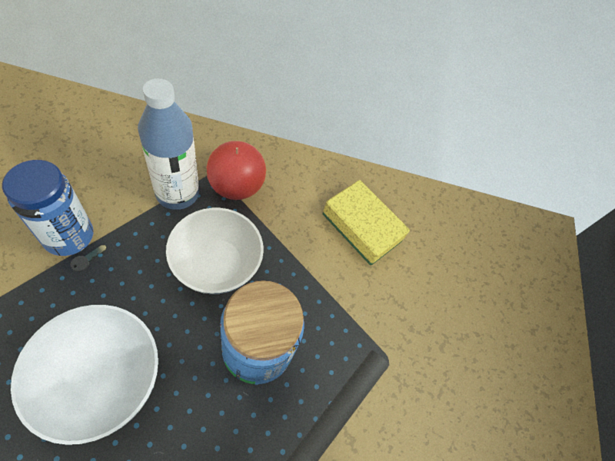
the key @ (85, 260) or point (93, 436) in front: point (93, 436)
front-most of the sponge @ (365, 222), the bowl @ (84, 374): the bowl
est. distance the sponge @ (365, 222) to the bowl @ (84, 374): 38 centimeters
